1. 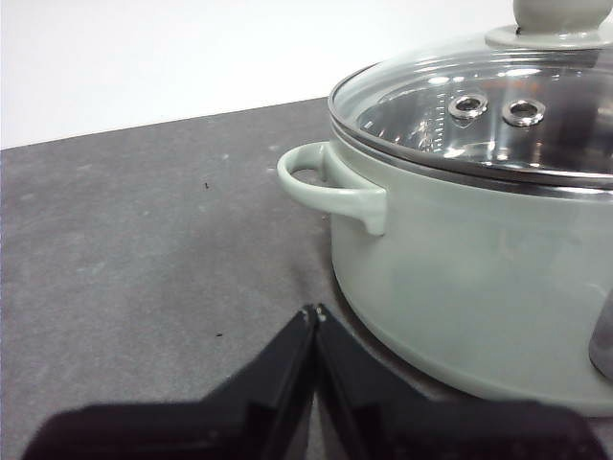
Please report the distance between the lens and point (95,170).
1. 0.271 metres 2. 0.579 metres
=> 2
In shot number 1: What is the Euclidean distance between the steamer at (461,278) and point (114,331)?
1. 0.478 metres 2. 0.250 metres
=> 2
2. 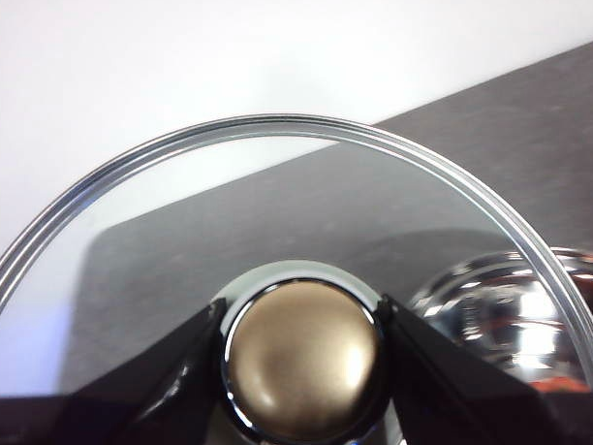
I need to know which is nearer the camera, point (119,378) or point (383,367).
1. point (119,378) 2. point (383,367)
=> 1
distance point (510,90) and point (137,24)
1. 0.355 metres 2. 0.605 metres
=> 2
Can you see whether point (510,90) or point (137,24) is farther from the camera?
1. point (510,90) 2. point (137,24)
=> 1
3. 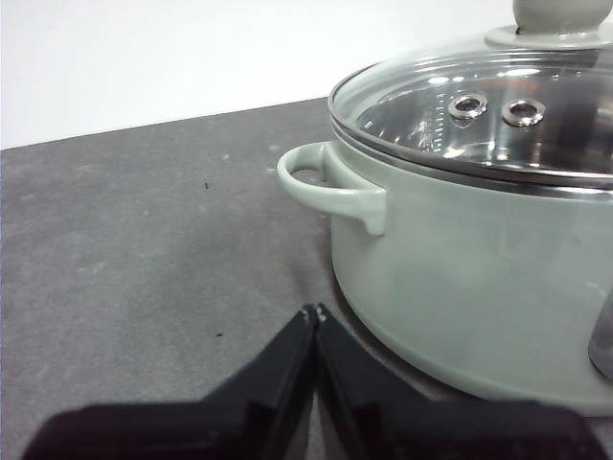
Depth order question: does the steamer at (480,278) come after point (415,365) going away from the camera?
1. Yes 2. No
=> 2
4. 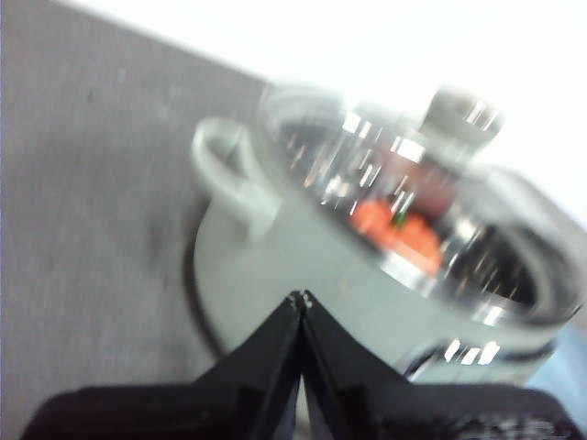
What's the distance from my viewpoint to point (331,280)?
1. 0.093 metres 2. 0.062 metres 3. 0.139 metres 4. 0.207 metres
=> 4
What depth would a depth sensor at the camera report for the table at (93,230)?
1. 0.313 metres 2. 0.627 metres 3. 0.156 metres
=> 1
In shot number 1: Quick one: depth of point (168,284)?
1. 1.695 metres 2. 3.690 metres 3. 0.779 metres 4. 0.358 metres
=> 4
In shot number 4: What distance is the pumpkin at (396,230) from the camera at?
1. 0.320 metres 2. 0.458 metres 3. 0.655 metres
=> 1
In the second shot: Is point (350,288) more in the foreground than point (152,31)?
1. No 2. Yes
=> 2
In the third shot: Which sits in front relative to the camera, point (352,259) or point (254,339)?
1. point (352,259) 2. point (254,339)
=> 1
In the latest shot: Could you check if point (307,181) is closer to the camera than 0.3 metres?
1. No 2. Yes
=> 2
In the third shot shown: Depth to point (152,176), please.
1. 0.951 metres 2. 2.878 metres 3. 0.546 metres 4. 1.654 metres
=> 3
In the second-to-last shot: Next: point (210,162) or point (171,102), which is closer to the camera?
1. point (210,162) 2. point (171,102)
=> 1
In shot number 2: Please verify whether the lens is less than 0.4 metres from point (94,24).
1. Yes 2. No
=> 2
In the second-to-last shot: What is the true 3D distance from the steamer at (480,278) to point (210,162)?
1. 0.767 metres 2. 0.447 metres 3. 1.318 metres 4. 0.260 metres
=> 2
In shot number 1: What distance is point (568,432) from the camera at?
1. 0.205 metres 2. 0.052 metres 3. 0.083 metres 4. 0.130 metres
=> 2
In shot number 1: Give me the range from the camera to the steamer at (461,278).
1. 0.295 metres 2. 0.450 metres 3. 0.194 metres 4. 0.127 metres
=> 3
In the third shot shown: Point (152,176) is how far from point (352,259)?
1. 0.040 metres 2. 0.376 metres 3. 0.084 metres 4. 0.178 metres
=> 2
